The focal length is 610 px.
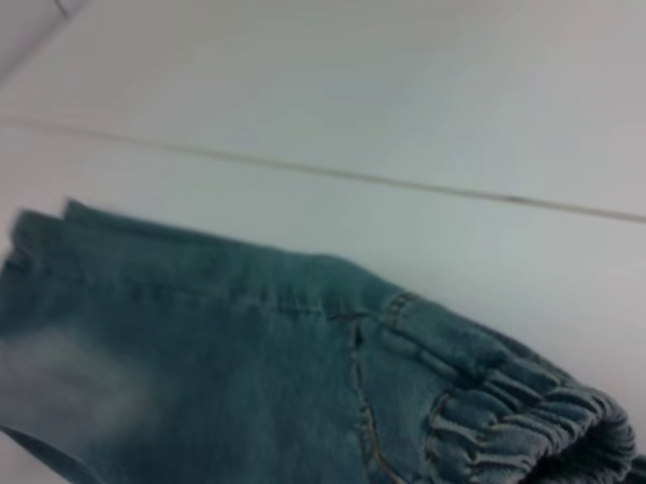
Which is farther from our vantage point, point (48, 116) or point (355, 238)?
point (48, 116)

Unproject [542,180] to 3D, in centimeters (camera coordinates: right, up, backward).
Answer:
(13.7, 4.1, -39.7)

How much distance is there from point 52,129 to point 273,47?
0.265m

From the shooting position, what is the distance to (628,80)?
1.408 feet

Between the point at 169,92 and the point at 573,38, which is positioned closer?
the point at 573,38

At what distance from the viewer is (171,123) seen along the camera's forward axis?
60.6 centimetres

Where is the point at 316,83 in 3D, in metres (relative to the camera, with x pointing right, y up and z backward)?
(-0.012, 0.148, -0.564)

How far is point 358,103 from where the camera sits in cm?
52.3

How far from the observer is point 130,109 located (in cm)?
65.2

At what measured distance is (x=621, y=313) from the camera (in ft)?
1.059

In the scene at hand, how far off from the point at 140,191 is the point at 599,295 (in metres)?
0.391

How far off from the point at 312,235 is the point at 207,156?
0.536ft

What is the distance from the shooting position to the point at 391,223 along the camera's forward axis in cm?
42.1

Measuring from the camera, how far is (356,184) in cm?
45.9

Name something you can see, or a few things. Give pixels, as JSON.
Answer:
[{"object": "ruched waist", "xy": [525, 417]}]

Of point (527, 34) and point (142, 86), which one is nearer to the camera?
point (527, 34)

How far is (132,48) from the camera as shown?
2.464 ft

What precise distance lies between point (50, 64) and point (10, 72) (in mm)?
63
